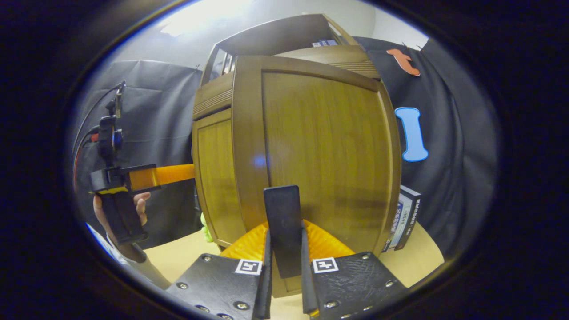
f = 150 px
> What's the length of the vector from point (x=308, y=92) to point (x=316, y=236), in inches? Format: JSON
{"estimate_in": 6.3}
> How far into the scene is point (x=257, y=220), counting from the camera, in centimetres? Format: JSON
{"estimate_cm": 12.3}
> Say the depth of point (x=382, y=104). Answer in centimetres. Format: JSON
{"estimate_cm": 15.3}
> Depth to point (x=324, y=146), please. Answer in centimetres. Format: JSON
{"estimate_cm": 14.0}
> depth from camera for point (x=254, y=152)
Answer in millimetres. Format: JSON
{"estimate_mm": 122}
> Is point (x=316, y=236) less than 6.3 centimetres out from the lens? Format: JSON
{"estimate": false}
